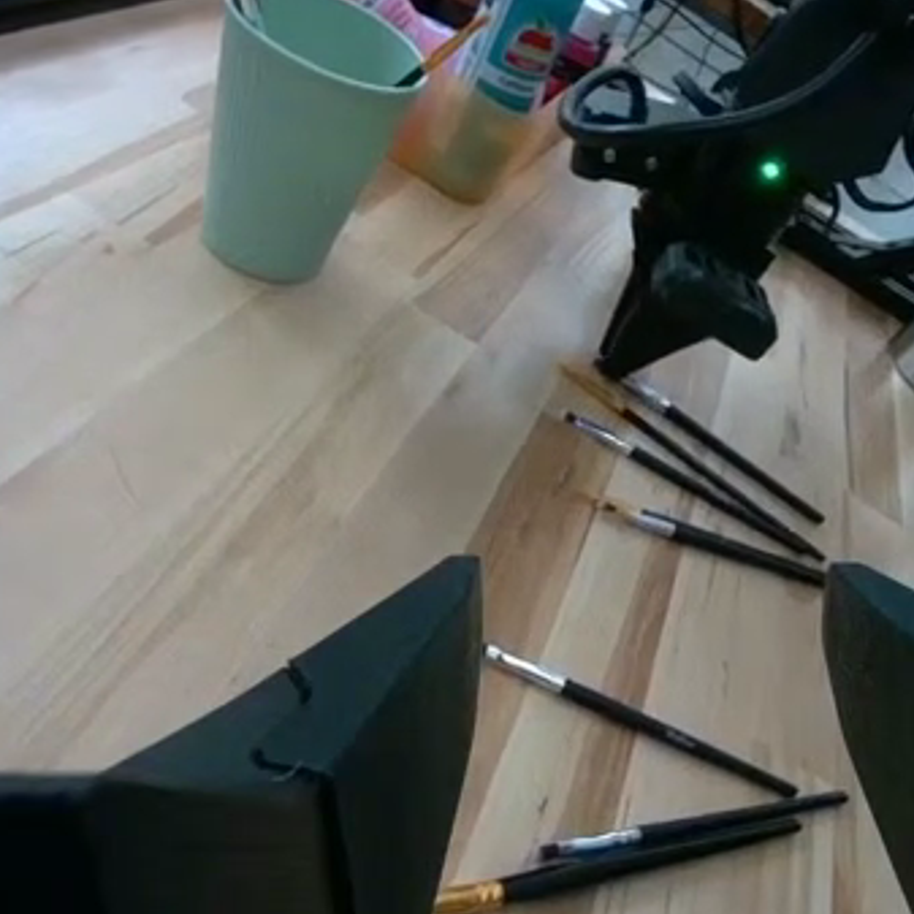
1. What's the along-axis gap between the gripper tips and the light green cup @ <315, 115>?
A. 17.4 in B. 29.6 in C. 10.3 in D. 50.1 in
C
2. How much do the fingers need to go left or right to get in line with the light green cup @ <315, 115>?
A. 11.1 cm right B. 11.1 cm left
B
